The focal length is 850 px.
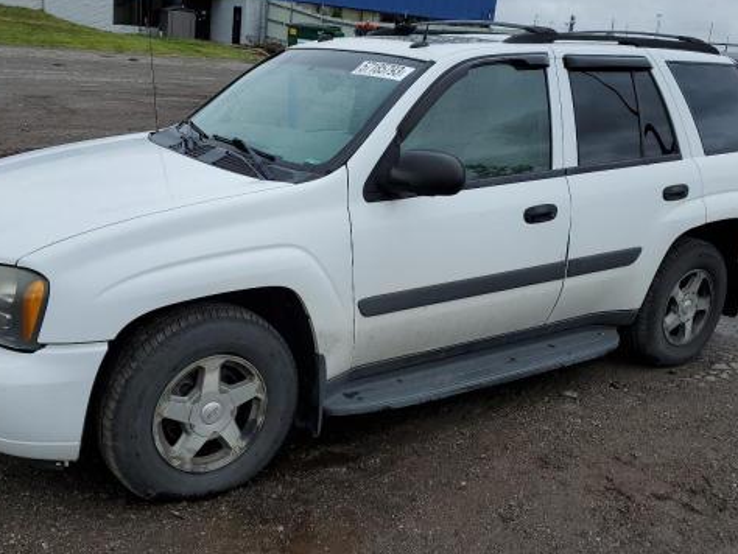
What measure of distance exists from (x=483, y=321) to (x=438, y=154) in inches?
37.9

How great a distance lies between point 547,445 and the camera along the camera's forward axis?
161 inches

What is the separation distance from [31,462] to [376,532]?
1.42 m

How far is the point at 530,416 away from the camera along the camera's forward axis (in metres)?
4.40

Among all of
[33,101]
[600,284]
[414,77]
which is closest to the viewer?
[414,77]

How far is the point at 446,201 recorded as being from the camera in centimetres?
369

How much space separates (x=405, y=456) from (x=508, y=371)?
2.10 ft

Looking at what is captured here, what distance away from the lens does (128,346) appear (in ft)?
9.96

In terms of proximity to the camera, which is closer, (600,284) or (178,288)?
(178,288)

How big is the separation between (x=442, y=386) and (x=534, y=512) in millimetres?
655

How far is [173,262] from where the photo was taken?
3004 millimetres

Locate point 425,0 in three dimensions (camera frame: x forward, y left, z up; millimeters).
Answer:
(58022, -3886, 18949)

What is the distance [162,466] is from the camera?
320 cm

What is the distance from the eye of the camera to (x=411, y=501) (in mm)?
3513

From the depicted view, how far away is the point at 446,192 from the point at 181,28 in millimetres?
46511

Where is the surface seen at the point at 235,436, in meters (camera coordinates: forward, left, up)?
(3.38, 0.53, -0.63)

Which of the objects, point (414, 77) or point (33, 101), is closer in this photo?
point (414, 77)

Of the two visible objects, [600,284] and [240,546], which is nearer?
[240,546]

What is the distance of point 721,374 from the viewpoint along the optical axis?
5.20 m

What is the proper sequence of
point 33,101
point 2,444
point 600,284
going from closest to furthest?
point 2,444 → point 600,284 → point 33,101

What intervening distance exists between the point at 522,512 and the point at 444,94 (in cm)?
182

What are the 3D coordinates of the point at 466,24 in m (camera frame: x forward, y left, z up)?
(4.99, -0.57, 1.49)

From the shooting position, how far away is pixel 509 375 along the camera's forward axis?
4035 mm
